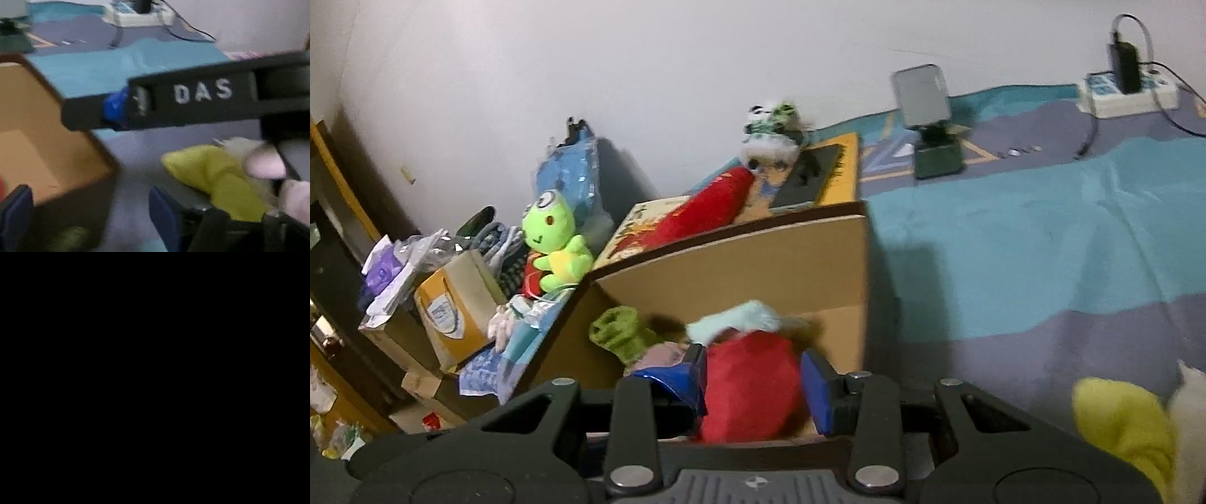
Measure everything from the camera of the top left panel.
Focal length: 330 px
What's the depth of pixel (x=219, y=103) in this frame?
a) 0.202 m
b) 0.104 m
b) 0.104 m
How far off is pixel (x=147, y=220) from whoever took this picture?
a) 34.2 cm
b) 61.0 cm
a) 34.2 cm
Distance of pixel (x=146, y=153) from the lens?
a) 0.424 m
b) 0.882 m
a) 0.424 m
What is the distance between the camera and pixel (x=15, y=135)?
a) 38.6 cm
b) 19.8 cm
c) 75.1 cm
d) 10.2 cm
a) 38.6 cm
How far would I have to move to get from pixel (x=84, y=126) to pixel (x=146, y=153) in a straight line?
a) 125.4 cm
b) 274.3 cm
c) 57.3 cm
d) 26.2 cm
d) 26.2 cm
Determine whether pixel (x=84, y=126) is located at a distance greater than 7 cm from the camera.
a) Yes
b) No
a) Yes
